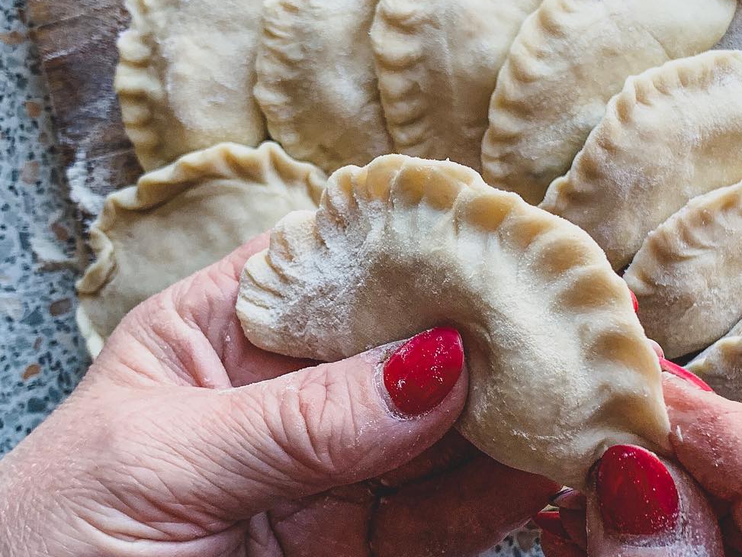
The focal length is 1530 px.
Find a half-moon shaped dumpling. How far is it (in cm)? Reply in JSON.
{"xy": [477, 287], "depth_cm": 25.7}
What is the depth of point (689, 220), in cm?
32.6
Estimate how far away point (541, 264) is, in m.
0.257
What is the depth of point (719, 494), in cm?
26.8
